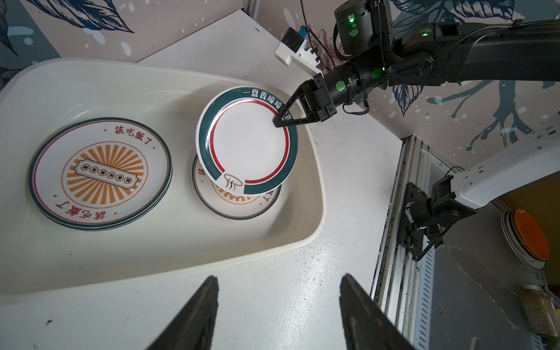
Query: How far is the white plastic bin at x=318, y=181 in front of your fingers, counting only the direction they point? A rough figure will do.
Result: 272 millimetres.
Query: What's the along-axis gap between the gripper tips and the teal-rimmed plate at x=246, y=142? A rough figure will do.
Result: 278 millimetres.
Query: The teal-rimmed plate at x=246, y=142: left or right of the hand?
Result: Left.
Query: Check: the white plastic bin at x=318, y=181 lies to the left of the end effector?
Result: No.
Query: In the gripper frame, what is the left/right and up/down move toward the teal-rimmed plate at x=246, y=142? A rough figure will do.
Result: 53 millimetres to the left / 29 millimetres down.
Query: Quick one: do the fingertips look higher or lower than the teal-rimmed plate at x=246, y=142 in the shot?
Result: Lower.
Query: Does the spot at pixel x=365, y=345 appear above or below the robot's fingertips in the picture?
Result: Below.
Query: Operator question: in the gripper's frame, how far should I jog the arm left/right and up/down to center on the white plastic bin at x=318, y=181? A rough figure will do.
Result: 81 millimetres to the right / 102 millimetres down.
